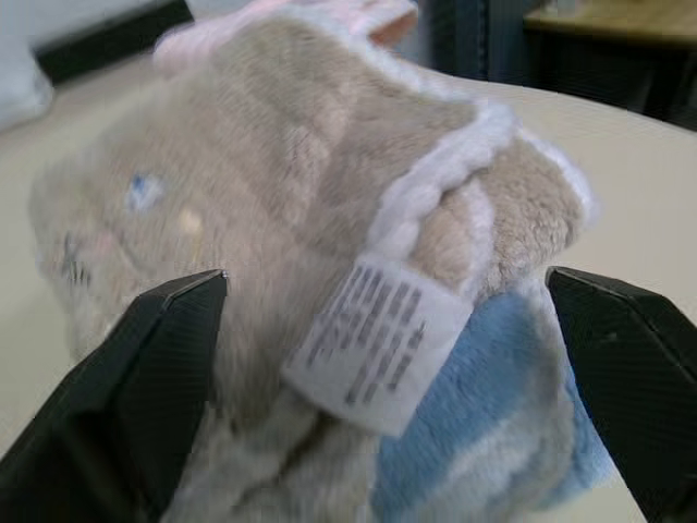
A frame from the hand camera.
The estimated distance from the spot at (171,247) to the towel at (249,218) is 2.2 cm.
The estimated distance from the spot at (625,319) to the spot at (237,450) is 7.6 cm.
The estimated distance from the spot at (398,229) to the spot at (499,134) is 3.7 cm.
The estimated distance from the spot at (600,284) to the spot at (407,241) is 3.8 cm.
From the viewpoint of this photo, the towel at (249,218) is 11.7 cm away.
